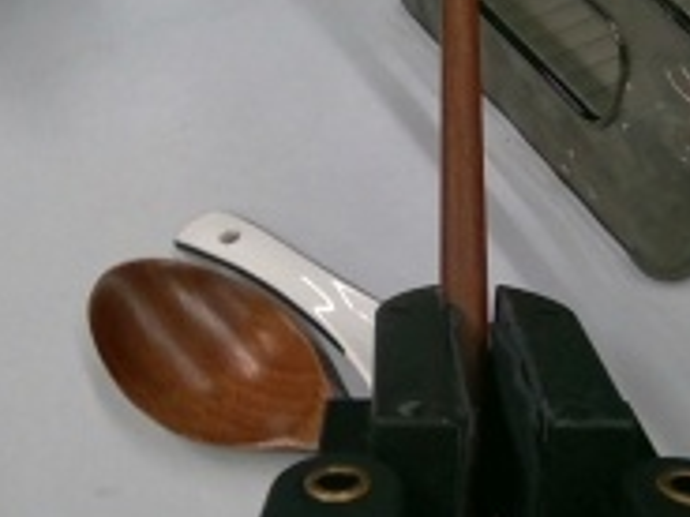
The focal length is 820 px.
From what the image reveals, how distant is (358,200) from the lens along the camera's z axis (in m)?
0.245

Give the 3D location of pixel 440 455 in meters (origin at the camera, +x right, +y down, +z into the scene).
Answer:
(0.009, 0.018, 0.073)

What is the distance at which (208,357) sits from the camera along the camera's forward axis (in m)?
0.200

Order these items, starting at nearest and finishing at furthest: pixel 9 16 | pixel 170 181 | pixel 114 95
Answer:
pixel 170 181 < pixel 114 95 < pixel 9 16

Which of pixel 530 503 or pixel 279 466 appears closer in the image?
pixel 530 503

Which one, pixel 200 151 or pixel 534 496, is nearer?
pixel 534 496

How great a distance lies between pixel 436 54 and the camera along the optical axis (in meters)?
0.280

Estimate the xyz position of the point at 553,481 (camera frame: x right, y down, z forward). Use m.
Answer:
(0.019, 0.020, 0.072)

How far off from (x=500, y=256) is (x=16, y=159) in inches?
6.12

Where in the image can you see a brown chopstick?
(459, 69)

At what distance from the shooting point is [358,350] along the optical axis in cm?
20.1

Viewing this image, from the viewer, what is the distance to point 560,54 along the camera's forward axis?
21.8 cm

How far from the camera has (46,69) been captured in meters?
0.290

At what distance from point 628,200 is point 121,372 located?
137 mm

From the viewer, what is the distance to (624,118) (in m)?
0.201

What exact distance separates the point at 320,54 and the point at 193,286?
11.2 centimetres

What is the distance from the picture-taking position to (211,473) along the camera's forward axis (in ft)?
0.652
